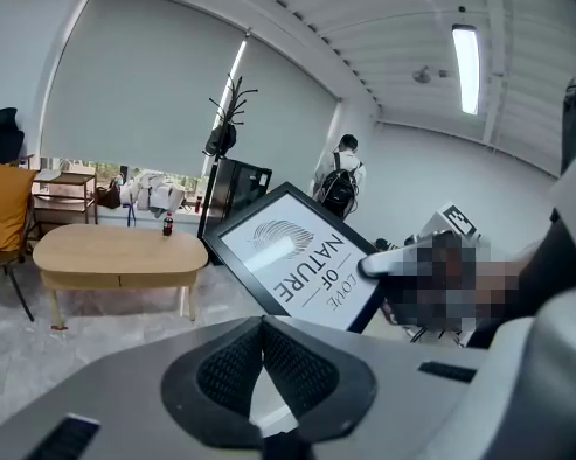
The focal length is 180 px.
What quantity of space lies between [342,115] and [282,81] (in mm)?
1175

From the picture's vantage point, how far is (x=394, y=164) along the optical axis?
2864 millimetres

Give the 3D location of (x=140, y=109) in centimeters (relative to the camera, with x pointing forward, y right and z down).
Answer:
(108.5, -132.7, -115.0)

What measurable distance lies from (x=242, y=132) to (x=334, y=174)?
3.769ft

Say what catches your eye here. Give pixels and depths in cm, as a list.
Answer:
- tilted panel (296, 258): 19.9 cm

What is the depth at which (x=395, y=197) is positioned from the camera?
9.453ft

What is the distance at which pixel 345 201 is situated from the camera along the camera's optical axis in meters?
1.566

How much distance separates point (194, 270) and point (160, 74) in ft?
6.051

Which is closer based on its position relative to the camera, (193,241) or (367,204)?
(193,241)

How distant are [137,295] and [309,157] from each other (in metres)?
2.704

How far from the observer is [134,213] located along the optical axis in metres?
1.292

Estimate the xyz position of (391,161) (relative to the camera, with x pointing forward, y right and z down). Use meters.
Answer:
(2.883, 1.881, -1.189)

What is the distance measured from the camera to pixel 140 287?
26.68 inches

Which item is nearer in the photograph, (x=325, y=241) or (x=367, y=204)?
(x=325, y=241)

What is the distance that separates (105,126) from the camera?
0.937 m

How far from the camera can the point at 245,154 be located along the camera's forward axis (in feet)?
6.393

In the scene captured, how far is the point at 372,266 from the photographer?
0.194m

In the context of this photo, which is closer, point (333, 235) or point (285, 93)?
point (333, 235)
